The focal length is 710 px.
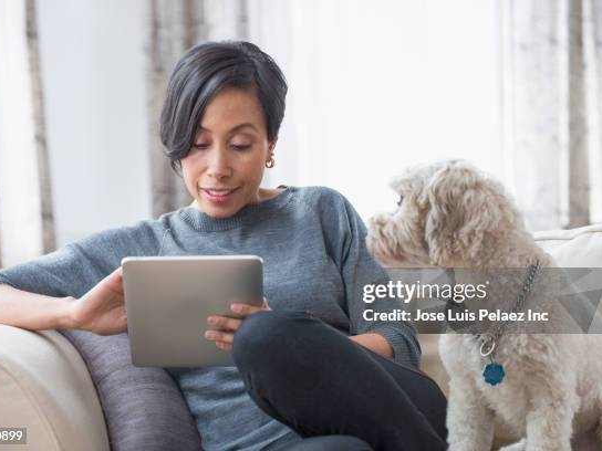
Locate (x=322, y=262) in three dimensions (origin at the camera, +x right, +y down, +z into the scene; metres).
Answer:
(0.04, 0.07, 1.32)

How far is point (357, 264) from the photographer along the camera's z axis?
1.33m

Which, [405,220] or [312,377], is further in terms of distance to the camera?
[405,220]

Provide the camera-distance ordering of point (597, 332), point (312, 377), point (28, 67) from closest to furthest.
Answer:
1. point (312, 377)
2. point (597, 332)
3. point (28, 67)

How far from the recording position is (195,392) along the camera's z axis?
1.31 meters

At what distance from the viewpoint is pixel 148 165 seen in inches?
107

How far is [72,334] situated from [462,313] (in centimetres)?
77

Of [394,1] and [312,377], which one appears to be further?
[394,1]

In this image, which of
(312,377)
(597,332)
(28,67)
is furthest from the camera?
(28,67)

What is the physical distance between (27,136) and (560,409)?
212cm

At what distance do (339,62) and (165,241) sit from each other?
5.58 ft

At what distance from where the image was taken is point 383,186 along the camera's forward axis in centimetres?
288

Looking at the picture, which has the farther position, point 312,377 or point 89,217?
point 89,217

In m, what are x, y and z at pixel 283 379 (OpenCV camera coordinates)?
(-0.02, 0.20, 0.94)

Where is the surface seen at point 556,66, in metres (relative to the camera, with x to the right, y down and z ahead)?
(1.04, -0.65, 2.91)

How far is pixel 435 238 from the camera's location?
1.12 m

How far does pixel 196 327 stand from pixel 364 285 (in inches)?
14.2

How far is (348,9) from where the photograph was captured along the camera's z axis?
113 inches

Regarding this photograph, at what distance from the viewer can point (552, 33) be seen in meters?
2.90

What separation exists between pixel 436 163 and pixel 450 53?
6.28 feet

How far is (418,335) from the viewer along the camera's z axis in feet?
4.58

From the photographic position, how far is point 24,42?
8.35ft

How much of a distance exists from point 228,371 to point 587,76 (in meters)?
2.30
